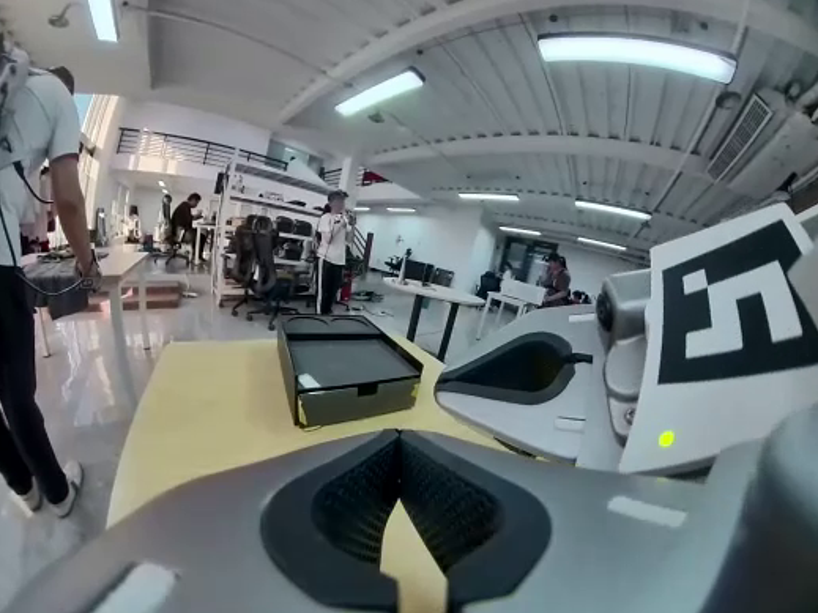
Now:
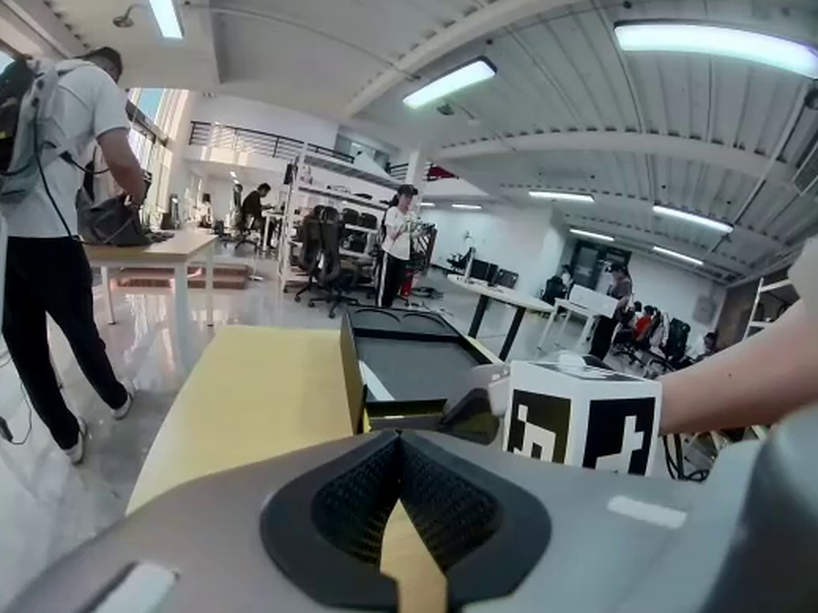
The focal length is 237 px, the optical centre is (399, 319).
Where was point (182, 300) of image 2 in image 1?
[118, 323]
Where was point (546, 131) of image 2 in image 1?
[473, 136]
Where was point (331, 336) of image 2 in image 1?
[270, 346]
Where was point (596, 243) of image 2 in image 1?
[525, 238]
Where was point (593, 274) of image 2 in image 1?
[523, 267]
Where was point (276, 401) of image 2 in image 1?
[229, 400]
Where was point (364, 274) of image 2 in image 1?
[301, 283]
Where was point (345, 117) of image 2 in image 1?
[278, 124]
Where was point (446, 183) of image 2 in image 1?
[380, 188]
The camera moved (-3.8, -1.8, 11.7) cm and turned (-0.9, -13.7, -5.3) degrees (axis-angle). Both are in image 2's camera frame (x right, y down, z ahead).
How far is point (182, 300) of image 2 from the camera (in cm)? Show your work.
In image 1: (118, 323)
Lens distortion: too large to triangulate
Depth by eye: about 144.9 cm
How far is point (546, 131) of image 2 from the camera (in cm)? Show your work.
In image 1: (473, 136)
Lens distortion: too large to triangulate
Depth by eye: about 385.7 cm
